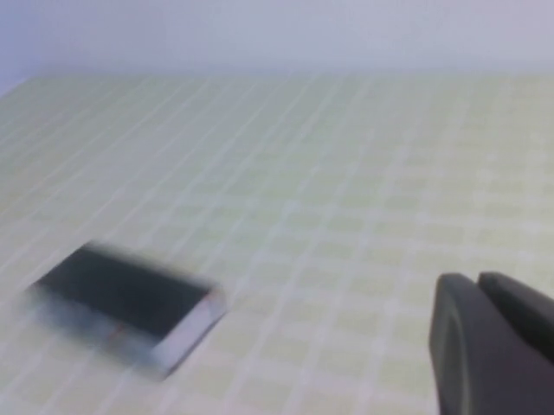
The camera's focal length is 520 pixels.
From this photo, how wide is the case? 8.3 cm
